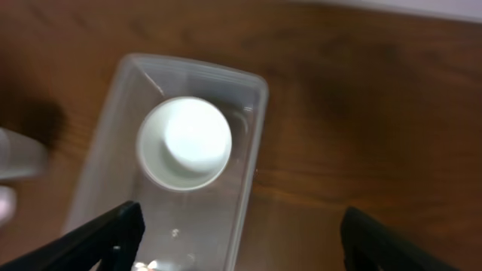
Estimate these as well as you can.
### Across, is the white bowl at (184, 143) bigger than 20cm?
No

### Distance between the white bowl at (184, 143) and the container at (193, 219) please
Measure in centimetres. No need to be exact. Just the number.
11

